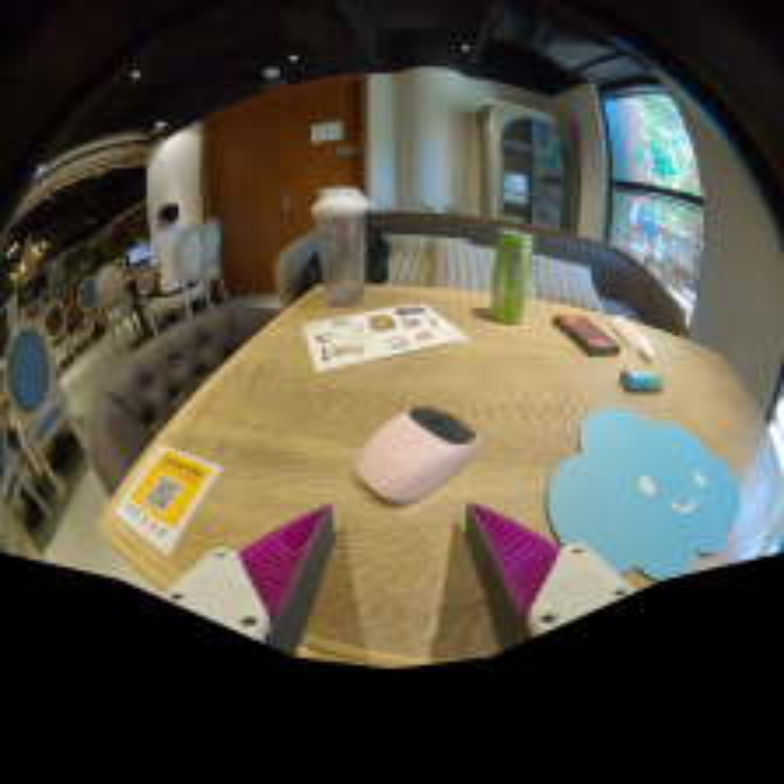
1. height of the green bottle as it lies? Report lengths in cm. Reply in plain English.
Its top is 14.6 centimetres up.
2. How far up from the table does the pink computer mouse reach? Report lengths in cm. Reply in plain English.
Its top is 3.4 centimetres up.
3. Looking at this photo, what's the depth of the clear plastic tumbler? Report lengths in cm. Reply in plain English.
Close to 42.7 centimetres.
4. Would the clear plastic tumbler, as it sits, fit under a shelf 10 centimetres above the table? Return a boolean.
false
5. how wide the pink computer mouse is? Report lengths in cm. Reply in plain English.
About 5.9 centimetres across.
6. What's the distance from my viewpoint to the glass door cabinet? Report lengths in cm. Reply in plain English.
Close to 180.7 centimetres.
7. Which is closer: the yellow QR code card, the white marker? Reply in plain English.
The yellow QR code card, I think.
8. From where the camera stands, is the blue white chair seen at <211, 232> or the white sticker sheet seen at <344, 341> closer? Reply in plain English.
the white sticker sheet
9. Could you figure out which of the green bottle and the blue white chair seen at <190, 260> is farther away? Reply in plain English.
Farther: the blue white chair
